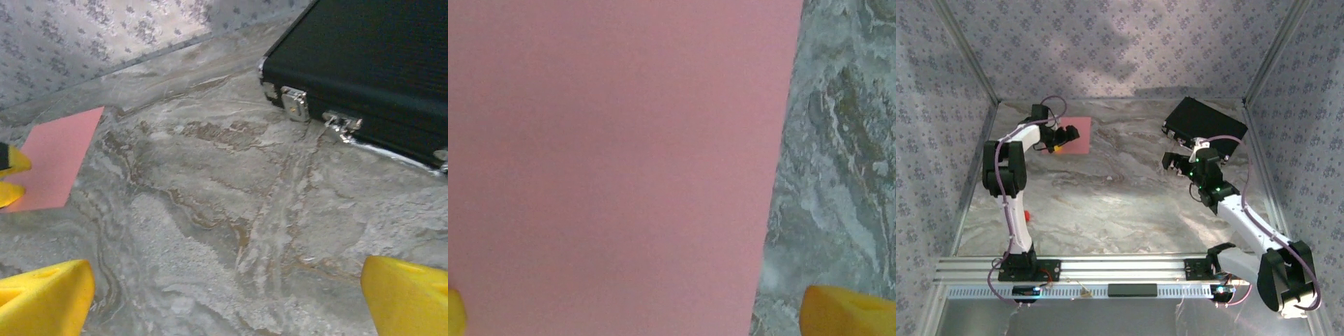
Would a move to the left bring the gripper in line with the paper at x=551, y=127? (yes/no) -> yes
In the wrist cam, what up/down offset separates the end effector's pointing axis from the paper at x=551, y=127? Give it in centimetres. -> up by 3.6 cm
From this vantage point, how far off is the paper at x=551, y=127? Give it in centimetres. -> roughly 10.5 cm
